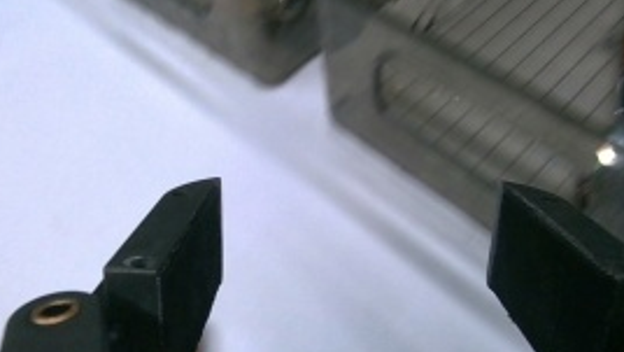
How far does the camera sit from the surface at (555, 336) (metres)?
0.081m
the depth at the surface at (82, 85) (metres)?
0.273m
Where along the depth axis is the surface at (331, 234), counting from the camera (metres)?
0.205m
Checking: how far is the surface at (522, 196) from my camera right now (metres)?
0.091m
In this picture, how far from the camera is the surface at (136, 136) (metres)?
0.247m
